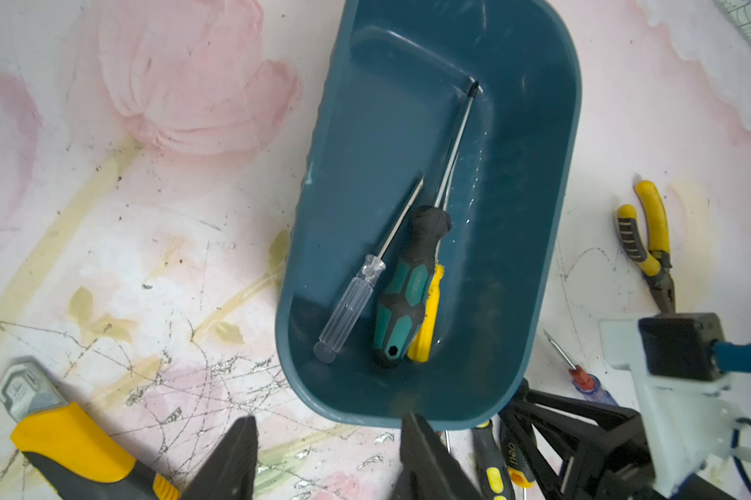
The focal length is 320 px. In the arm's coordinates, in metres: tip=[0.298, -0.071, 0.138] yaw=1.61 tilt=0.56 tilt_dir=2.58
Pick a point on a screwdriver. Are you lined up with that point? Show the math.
Screwdriver: at (401, 299)
Where the gripper would land: (289, 369)
Offset right in the picture ≈ 0.083 m
Offset up in the picture ≈ 0.022 m
Picture right, in the arm's axes = (cos(yaw), sin(yaw)) = (cos(1.61), sin(1.61)) = (-0.039, 0.999)
Picture up, in the arm's axes = (-sin(yaw), cos(yaw)) = (-0.999, -0.039)
Move = offset right × picture right + offset up × picture up = 0.083 × (-0.039, 0.999) + 0.022 × (-0.999, -0.039) = (-0.025, 0.082) m
Target = tip + move = (0.298, -0.071) + (-0.025, 0.082) = (0.273, 0.011) m
Distance to move = √((-0.025)² + 0.082²) = 0.086 m
Lined up (within 0.02 m)? 0.086 ≥ 0.02, so no
